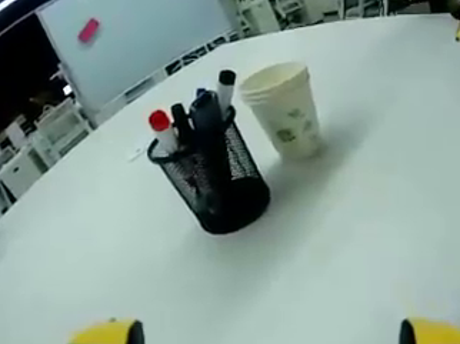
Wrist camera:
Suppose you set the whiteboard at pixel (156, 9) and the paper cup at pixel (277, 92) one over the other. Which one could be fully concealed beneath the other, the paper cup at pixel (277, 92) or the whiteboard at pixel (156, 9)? The paper cup.
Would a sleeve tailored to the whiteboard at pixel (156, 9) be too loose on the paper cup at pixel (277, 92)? Yes.
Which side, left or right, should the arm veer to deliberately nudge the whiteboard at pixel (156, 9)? Left.
